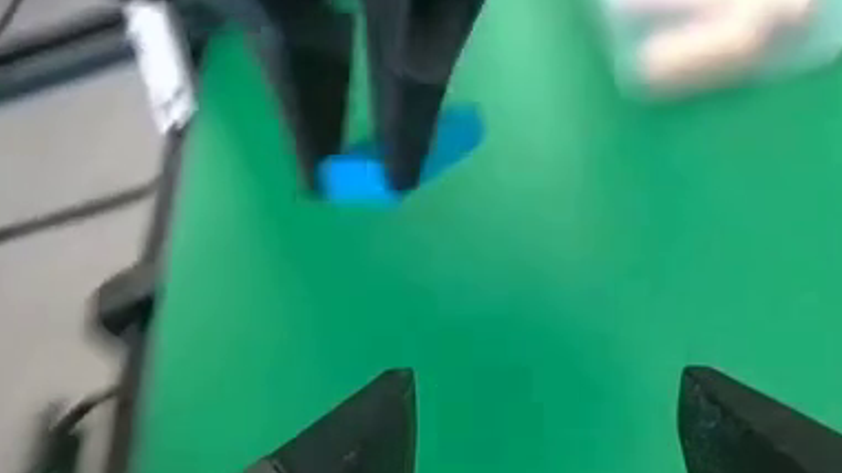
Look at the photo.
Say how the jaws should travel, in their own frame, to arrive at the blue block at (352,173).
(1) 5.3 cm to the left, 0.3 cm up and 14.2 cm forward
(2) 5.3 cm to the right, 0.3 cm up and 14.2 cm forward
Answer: 1
